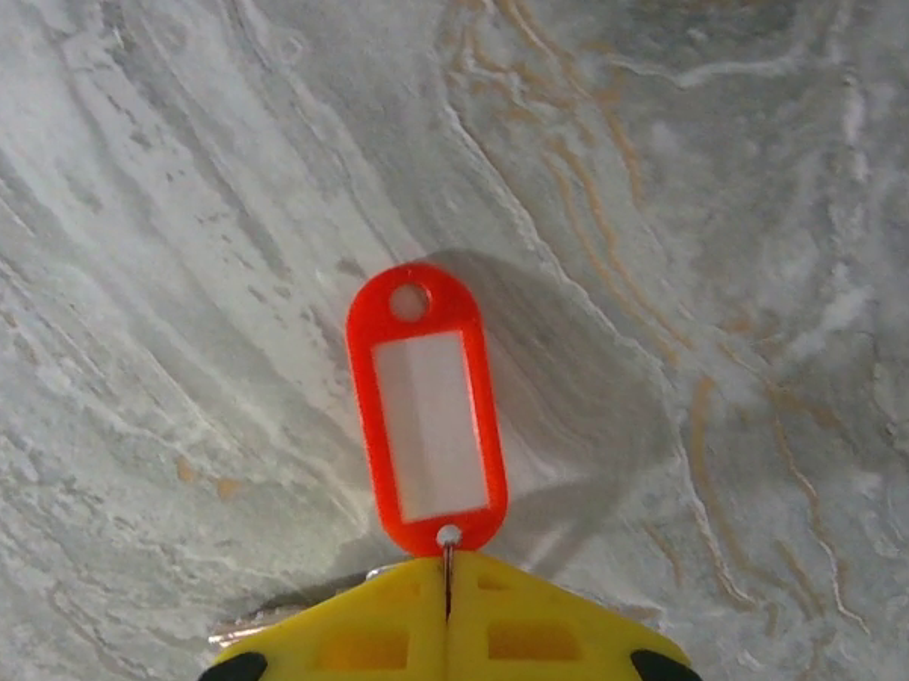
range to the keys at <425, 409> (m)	0.099
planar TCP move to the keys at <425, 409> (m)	left by 0.003, up by 0.023
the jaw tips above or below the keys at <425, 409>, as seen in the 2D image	below
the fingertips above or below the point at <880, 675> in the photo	above
